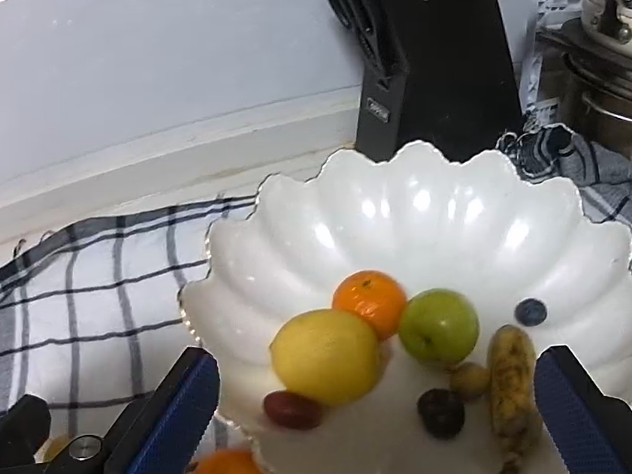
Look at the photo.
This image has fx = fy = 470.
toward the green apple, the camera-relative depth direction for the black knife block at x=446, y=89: closer
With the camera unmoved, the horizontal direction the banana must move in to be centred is left.
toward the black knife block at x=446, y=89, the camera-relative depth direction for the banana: farther
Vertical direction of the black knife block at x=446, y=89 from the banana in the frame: up
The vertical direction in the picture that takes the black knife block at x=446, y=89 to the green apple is down.
